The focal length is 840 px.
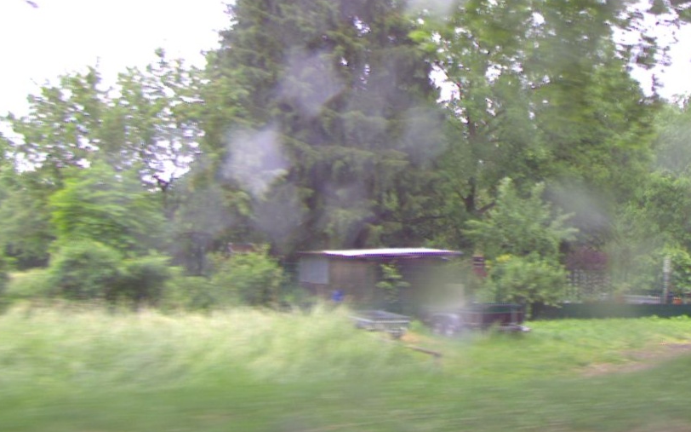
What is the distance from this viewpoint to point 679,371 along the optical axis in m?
8.50

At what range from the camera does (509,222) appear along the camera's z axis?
111 feet

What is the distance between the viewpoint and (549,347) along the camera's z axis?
780 inches

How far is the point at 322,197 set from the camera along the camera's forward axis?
37.6m

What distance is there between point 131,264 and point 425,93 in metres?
26.4

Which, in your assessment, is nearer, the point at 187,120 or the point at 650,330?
the point at 650,330

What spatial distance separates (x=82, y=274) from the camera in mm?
24518

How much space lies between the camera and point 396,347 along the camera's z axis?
16.8 m

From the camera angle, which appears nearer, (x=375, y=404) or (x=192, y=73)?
(x=375, y=404)

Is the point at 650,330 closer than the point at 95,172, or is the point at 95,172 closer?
the point at 650,330

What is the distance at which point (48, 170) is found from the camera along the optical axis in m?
35.0

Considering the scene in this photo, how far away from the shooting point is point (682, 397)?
23.6 feet

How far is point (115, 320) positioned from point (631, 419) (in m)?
12.9

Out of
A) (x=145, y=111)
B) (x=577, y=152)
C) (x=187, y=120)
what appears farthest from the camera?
(x=577, y=152)

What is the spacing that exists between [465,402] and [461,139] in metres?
38.2

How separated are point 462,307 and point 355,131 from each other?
15.2 metres

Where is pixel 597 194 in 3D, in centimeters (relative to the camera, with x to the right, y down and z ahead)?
(1503, -126, 4874)

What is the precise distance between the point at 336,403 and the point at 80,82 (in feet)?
99.5

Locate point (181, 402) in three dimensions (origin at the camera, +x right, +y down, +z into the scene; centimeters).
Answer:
(-128, 142, 676)

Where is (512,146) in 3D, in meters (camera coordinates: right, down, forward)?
(8.75, -3.50, 43.16)

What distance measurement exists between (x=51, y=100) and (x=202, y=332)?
2100 cm

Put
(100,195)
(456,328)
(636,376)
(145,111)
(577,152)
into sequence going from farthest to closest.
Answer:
(577,152) → (145,111) → (100,195) → (456,328) → (636,376)

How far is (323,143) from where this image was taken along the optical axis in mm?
36786
